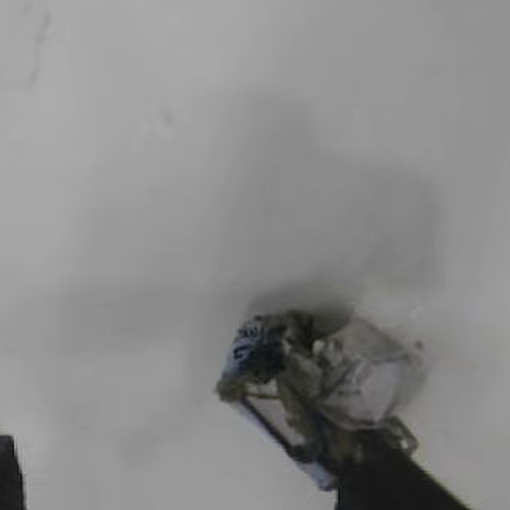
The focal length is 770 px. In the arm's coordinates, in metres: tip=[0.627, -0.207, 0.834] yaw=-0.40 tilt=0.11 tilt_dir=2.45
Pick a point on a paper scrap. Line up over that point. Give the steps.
Paper scrap: at (321, 388)
Spot straight below the gripper: (193, 334)
Gap right in the image ≈ 0.025 m
Gap up in the image ≈ 0.000 m
Image right, in the arm's axes = (cos(yaw), sin(yaw)) = (cos(-0.40), sin(-0.40)) = (0.921, -0.389)
Image up, in the arm's axes = (-sin(yaw), cos(yaw)) = (0.389, 0.921)
Move = gap right · image right + gap up · image up = 0.025 · (0.921, -0.389) + 0.000 · (0.389, 0.921) = (0.023, -0.010) m
Goal = tip + move = (0.627, -0.207) + (0.023, -0.010) = (0.650, -0.217) m
Length of the move = √(0.023² + (-0.010)²) = 0.025 m
Lined up to begin with (within 0.02 m)? 0.025 ≥ 0.02, so no
